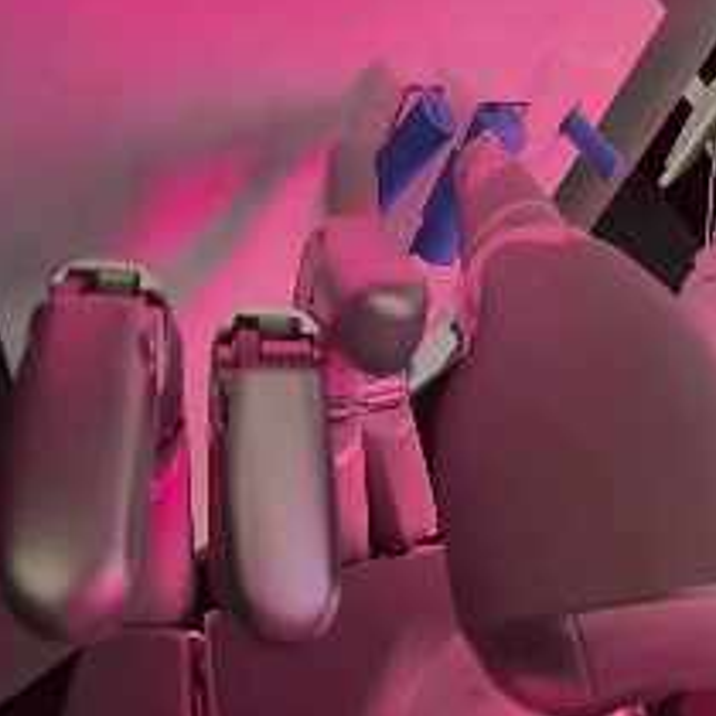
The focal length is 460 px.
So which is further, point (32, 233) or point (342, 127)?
Point (342, 127) is the more distant one.
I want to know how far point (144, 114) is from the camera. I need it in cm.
I'd estimate 9.3 cm.
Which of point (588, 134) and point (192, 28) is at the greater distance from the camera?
Point (588, 134), I'd say.
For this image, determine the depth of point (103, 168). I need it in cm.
Somewhere near 9.5 cm.
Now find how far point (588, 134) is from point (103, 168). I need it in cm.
Straight line: 25.1 cm.
